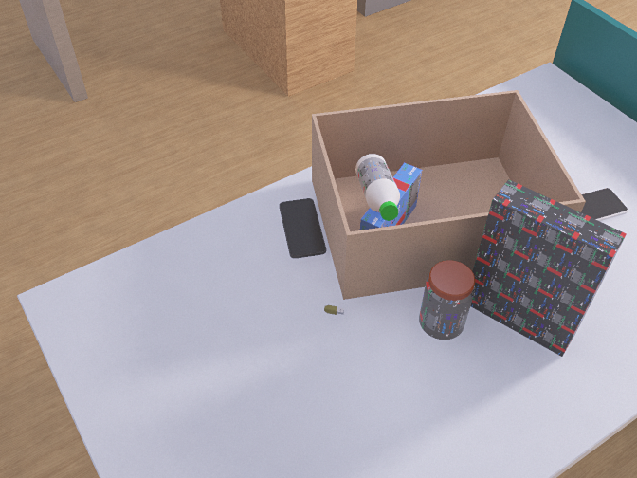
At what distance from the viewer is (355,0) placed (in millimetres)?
2632

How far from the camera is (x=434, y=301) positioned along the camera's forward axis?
3.616ft

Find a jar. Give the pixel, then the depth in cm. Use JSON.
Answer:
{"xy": [446, 300], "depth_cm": 109.0}

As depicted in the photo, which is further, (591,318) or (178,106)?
(178,106)

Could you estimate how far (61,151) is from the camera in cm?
255.4

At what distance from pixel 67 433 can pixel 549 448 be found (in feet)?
4.237

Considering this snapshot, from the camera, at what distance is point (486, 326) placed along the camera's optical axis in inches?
46.86

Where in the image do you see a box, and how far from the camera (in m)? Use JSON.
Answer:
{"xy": [540, 266], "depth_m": 1.051}

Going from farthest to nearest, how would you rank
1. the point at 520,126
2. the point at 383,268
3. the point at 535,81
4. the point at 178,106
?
1. the point at 178,106
2. the point at 535,81
3. the point at 520,126
4. the point at 383,268

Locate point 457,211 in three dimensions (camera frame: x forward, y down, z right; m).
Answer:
(1.361, -0.054, 0.269)

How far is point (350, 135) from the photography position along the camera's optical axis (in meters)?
1.337

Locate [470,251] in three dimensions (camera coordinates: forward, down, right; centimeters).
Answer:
(119.1, 2.2, 25.8)

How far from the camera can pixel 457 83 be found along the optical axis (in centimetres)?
283.2

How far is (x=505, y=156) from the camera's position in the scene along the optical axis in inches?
56.05

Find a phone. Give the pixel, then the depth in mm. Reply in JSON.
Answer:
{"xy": [301, 229], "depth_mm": 1321}

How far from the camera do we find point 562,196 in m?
1.210

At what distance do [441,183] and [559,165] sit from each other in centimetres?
26.6

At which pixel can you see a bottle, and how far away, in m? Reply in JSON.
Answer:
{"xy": [378, 186], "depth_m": 1.184}

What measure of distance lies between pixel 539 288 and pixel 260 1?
6.237ft

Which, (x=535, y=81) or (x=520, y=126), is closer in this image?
(x=520, y=126)

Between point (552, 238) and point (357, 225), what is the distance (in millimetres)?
423
